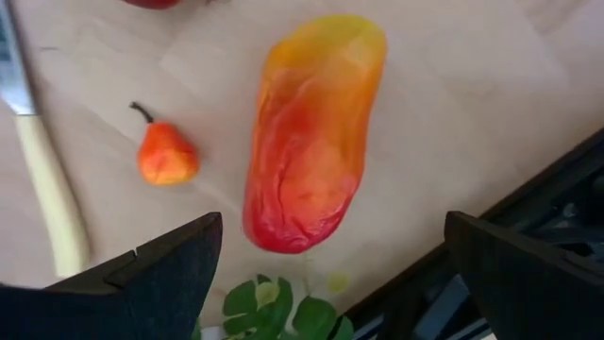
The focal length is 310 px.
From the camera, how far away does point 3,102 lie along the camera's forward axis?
0.551 feet

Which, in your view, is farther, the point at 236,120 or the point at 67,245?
the point at 67,245

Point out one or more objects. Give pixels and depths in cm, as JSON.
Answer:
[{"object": "cream-handled knife", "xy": [42, 184], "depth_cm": 18.0}, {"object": "long red-orange oval toy fruit", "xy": [310, 133], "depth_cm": 12.5}]

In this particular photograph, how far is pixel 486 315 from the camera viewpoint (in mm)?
87

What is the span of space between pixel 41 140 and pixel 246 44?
0.423 feet

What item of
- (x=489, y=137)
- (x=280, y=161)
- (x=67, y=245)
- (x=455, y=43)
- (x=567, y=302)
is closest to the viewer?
(x=567, y=302)

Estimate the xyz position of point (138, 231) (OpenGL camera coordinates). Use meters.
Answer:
(-0.112, -0.041, -0.205)

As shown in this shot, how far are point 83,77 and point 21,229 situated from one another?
0.12 metres

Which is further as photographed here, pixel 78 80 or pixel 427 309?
pixel 427 309

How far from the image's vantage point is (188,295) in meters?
0.08

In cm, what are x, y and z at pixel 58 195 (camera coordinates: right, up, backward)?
(-14.9, -1.5, -18.4)

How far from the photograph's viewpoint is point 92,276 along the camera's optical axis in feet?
0.20

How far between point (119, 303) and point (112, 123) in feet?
0.48

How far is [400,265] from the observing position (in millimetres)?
217

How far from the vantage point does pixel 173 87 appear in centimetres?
16.4

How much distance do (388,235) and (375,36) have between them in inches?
5.14

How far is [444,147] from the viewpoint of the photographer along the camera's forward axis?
179mm

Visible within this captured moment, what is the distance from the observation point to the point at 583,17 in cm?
14.9
